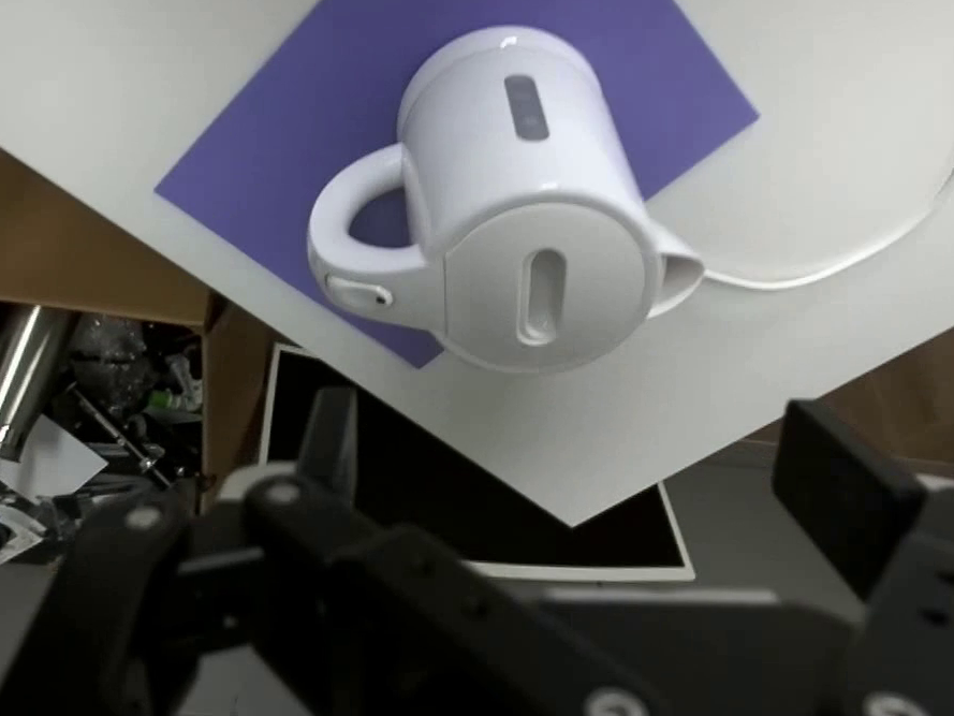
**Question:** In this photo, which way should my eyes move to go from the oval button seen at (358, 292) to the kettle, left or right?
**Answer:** Right

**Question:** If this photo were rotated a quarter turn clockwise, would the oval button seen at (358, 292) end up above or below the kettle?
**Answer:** Above

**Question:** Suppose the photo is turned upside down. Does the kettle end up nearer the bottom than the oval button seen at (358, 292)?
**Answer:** Yes

